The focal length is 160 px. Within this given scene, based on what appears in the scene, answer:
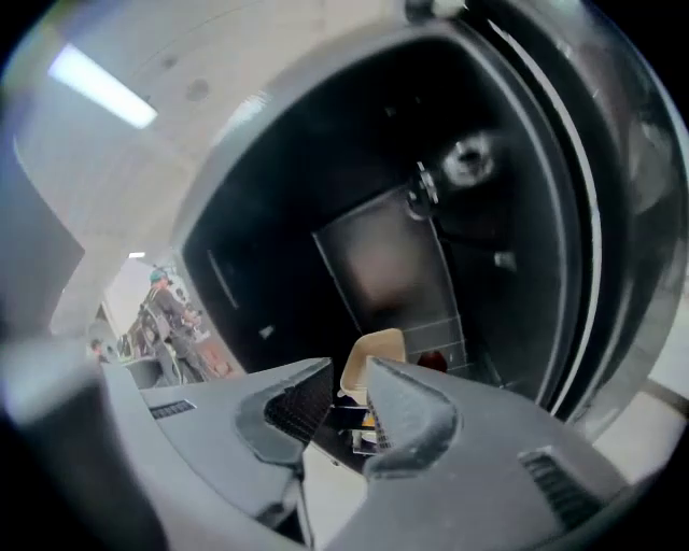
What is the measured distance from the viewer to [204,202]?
0.459 feet

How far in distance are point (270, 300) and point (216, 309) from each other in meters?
0.10

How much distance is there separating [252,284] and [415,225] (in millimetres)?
373

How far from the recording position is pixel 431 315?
0.42 meters

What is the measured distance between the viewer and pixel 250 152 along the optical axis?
0.11 meters

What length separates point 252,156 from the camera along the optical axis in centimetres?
11.5

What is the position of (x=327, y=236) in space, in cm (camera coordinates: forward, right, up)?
(44.7, -5.3, 11.7)

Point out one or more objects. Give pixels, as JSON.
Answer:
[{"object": "container", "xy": [367, 347]}]

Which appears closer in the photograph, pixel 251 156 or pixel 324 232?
pixel 251 156

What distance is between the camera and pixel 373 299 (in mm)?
464

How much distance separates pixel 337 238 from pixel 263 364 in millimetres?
346

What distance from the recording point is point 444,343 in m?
0.42

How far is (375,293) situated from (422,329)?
180 mm

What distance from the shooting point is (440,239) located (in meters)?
0.35

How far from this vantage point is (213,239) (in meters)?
0.20

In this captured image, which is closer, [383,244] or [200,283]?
[200,283]

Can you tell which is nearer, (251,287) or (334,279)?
(251,287)

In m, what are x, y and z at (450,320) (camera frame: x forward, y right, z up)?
(0.404, 0.290, -0.119)
